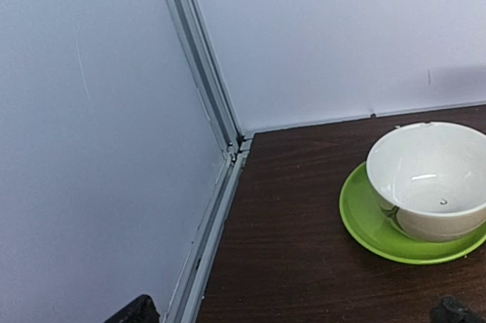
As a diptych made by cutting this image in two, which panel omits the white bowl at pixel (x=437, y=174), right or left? Left.
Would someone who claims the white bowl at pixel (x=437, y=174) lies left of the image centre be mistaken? Yes.
